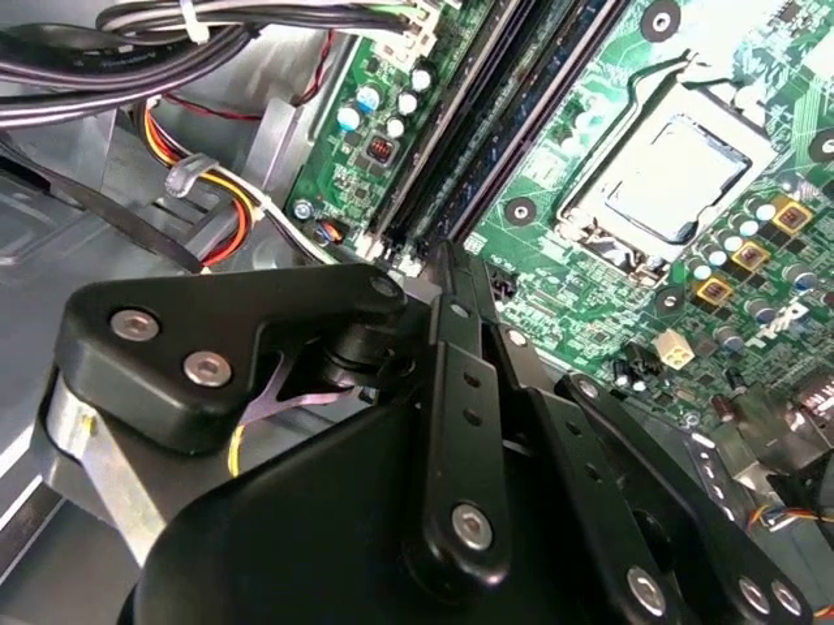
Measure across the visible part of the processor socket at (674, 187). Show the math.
Actual size ≈ 5.1 cm
Edges: (612, 130), (712, 222)
Size in pixels = √((712 − 612)² + (222 − 130)²) = 136 px
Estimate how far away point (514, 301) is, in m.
0.221
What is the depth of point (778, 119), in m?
0.172
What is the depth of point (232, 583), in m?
0.052
